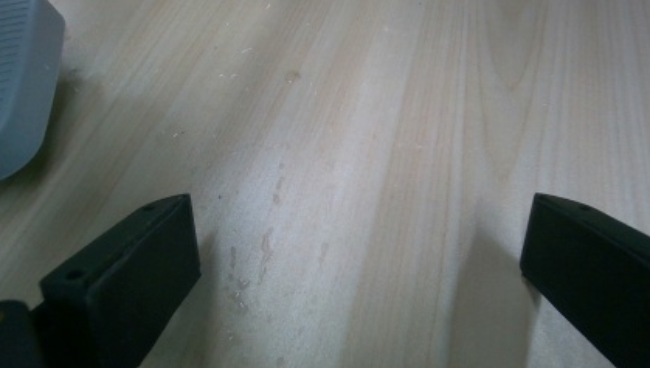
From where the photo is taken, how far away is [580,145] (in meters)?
0.12

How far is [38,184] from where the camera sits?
0.11 metres

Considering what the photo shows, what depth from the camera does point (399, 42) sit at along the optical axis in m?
0.14

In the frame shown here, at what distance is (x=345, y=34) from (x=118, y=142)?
0.10m

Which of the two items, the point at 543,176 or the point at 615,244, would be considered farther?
the point at 543,176

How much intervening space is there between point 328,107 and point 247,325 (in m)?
0.08

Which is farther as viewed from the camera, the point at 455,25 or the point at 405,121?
the point at 455,25

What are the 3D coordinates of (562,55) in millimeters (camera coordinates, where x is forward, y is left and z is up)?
(137, -98, 53)

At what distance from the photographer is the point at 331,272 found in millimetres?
96

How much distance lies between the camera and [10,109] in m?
0.08

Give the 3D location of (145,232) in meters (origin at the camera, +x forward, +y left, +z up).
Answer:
(0.067, 0.036, -0.010)

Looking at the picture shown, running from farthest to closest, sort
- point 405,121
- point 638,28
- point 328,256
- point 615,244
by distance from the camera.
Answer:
1. point 638,28
2. point 405,121
3. point 328,256
4. point 615,244

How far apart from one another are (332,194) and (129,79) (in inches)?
3.59

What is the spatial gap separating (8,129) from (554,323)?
149 mm

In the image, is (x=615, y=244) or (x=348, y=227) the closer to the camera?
(x=615, y=244)

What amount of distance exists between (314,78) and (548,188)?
0.09 metres

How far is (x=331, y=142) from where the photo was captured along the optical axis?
0.12 metres

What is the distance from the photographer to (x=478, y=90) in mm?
128

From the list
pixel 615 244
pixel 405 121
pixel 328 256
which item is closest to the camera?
pixel 615 244

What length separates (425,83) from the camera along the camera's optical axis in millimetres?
129

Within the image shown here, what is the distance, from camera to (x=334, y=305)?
9.2cm

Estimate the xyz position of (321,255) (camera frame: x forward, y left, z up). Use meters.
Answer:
(0.098, 0.001, -0.021)
